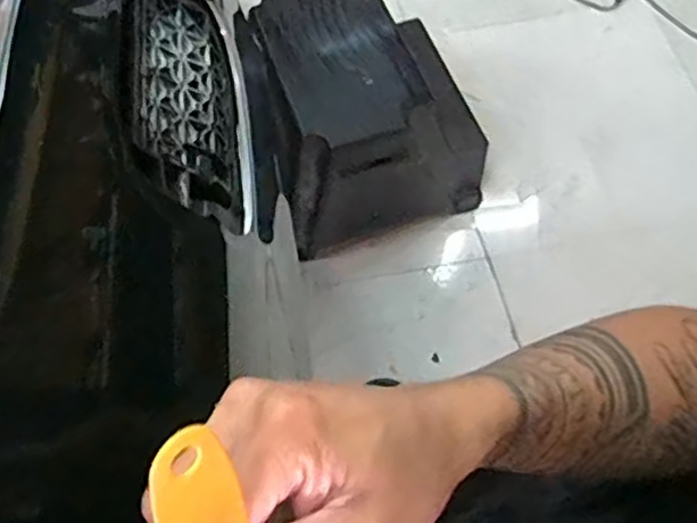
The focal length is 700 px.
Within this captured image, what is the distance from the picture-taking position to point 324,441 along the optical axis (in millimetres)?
233

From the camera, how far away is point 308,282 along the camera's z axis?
4.712 feet

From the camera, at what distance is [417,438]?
250mm

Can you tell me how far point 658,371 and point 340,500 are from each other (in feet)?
0.650

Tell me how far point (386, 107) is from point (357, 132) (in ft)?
0.226

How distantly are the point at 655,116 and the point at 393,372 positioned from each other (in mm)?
913

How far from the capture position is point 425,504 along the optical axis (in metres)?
0.250

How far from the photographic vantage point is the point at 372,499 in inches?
9.23

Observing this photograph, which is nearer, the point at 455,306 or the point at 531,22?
the point at 455,306

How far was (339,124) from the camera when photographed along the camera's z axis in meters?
1.213

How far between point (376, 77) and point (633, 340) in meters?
0.929

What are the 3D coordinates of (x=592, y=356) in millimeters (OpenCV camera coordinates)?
(109, 42, 357)

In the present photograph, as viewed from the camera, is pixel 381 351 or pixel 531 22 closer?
pixel 381 351

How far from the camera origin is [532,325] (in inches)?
62.26

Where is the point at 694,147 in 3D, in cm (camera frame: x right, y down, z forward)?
(79.0, -27.7, 178.4)

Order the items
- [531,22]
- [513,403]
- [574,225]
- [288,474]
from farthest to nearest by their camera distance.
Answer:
[531,22]
[574,225]
[513,403]
[288,474]

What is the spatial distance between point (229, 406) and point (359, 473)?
0.048 meters

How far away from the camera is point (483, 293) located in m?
1.574

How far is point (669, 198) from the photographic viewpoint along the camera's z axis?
5.688 feet

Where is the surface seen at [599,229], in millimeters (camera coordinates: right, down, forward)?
(540, -81, 1672)

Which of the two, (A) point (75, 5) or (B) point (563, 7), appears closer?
(A) point (75, 5)

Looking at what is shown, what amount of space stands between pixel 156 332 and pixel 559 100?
5.079 feet

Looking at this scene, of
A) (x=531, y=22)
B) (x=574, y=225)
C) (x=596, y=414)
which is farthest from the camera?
(x=531, y=22)
